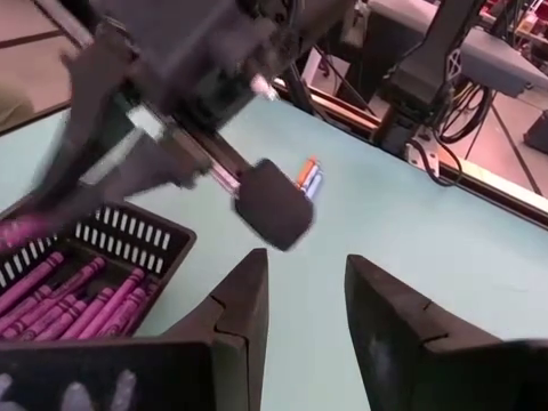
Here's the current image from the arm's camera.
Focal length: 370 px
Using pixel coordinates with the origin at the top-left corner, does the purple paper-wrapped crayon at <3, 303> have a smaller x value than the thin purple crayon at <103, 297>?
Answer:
yes
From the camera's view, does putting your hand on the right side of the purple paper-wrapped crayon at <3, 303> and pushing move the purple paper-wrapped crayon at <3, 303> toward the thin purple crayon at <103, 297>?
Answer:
no
